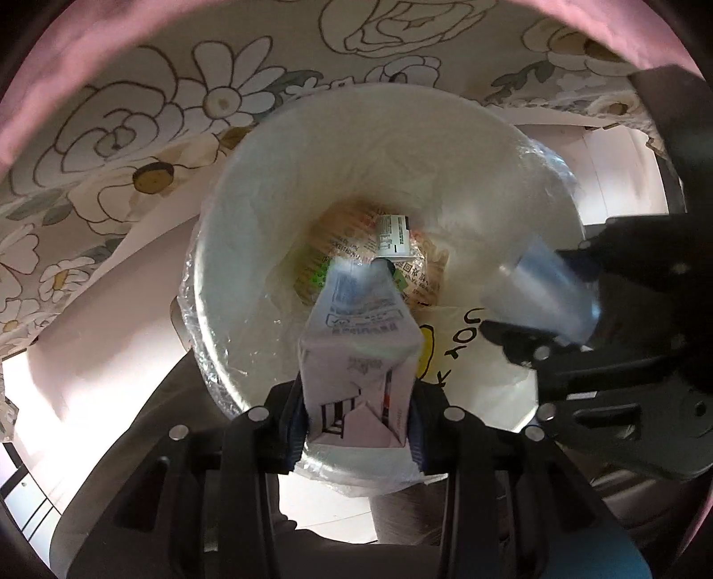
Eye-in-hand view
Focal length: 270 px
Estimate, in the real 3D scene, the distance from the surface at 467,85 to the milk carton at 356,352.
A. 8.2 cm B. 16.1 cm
B.

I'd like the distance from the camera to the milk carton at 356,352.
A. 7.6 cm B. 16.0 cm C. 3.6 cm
A.

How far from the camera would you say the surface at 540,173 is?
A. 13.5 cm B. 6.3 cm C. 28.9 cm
A.

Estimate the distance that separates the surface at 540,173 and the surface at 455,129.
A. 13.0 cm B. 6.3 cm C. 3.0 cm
B.

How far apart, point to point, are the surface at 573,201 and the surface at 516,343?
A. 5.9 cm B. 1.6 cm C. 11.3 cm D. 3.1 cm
C.

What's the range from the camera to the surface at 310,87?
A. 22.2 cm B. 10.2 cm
B.

